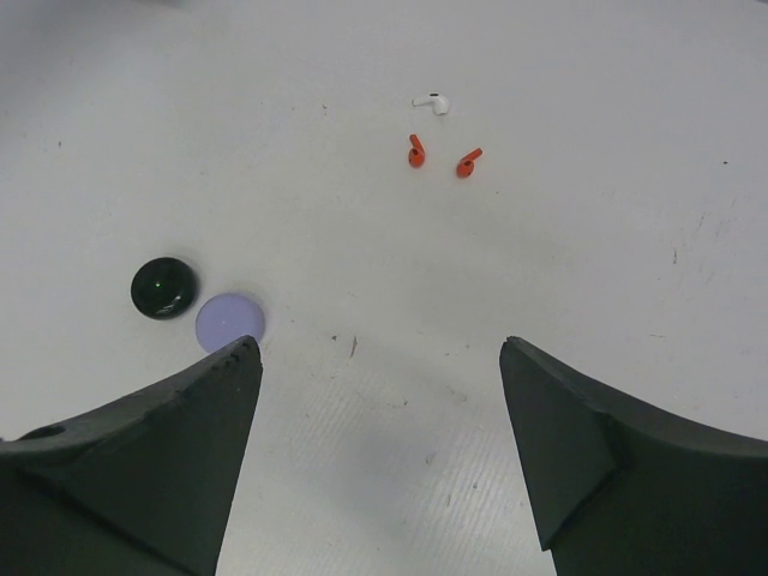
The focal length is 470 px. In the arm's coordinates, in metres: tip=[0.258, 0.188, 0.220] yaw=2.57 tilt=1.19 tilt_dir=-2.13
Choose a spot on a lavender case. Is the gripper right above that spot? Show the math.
Lavender case: at (231, 322)
Spot straight below the gripper: (390, 398)
Gap right in the picture ~ -0.117 m
Gap up in the picture ~ 0.052 m
Picture right, in the arm's axes = (cos(yaw), sin(yaw)) = (cos(2.57), sin(2.57)) = (-0.841, 0.541)
Picture up, in the arm's axes = (-sin(yaw), cos(yaw)) = (-0.541, -0.841)
Move = gap right * picture right + gap up * picture up = -0.117 * (-0.841, 0.541) + 0.052 * (-0.541, -0.841) = (0.070, -0.107) m
New position = tip + move = (0.258, 0.188) + (0.070, -0.107) = (0.328, 0.081) m
Distance to move = sqrt(0.070**2 + (-0.107)**2) = 0.128 m
Lined up (within 0.02 m)? 0.128 >= 0.02, so no
